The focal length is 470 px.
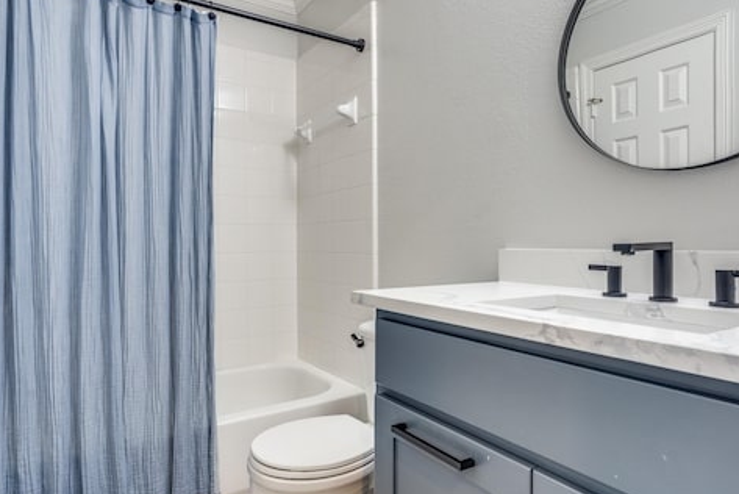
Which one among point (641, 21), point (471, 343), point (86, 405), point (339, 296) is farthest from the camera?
point (339, 296)

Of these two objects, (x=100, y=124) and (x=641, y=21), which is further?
(x=100, y=124)

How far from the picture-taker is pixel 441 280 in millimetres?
1660

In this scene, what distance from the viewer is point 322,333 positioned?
7.82 ft

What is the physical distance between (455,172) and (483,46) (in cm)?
40

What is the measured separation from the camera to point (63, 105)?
1531 mm

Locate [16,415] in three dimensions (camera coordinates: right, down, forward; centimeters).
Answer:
(-111, 53, 142)

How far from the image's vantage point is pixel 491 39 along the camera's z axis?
4.77ft

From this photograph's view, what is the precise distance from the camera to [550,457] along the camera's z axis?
69 cm

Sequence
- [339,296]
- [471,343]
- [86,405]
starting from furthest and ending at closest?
[339,296] → [86,405] → [471,343]

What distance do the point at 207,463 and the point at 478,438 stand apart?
1297 millimetres

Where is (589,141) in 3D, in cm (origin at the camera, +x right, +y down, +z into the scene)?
(55, -27, 119)

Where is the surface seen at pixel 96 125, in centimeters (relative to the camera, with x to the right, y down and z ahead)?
(-94, -42, 156)

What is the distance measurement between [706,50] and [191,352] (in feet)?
5.69

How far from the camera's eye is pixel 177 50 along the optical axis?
5.74 feet

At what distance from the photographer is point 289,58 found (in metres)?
2.59

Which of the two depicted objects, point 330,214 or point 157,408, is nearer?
point 157,408

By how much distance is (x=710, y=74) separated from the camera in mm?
989

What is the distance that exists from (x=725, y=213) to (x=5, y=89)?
1989 millimetres

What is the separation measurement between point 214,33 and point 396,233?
1.08 metres

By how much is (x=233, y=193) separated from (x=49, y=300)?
1.12 metres

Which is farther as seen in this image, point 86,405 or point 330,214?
point 330,214

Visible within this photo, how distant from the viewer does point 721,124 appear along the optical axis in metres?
0.97
